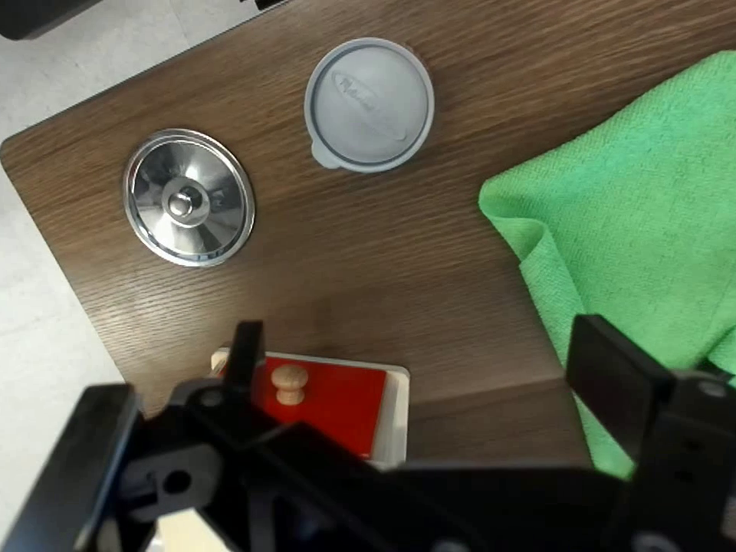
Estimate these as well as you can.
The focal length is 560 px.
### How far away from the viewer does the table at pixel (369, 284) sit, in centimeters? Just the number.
39.9

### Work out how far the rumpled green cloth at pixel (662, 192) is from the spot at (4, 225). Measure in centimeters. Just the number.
147.1

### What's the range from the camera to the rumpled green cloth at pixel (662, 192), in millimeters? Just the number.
337

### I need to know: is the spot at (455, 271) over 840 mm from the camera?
nope

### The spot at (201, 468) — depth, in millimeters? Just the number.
111

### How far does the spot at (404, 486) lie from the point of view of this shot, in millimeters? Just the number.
80

